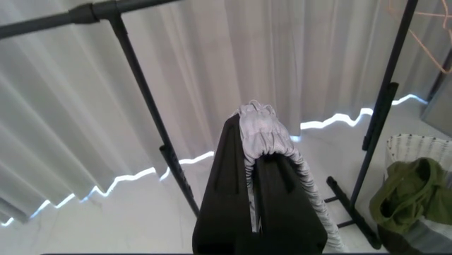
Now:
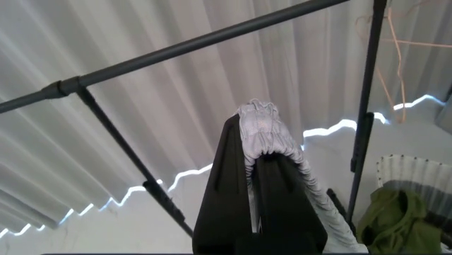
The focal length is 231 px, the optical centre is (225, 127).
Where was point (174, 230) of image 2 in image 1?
[168, 221]
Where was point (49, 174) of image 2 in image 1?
[25, 157]
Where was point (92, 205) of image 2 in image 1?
[73, 195]
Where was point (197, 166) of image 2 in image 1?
[192, 155]
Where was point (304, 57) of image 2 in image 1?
[309, 45]
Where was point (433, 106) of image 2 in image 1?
[417, 104]
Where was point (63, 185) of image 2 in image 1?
[40, 171]
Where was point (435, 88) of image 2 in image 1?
[418, 89]
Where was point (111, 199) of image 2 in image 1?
[96, 188]
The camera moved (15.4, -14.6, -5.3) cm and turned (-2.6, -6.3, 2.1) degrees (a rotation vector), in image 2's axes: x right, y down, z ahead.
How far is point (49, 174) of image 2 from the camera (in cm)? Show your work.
In image 1: (25, 157)
Lens distortion: too large to triangulate
Depth ≈ 140.4 cm
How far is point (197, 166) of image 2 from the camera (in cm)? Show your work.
In image 1: (192, 155)
Lens distortion: small
With the camera's turn undone = (192, 155) rotated by (2.6, 6.3, -2.1) degrees = (219, 145)
Parallax in x = 219 − 197 = 22 px
Pixels from centre = 219 − 225 = -6 px
Depth = (focal length × move right − pixels from centre × move ahead) ÷ parallax = (231 × 15.4 − (-6) × (-5.3)) ÷ 22 = (3557.4 − 31.8) ÷ 22 = 3525.6 ÷ 22 = 160.3 cm
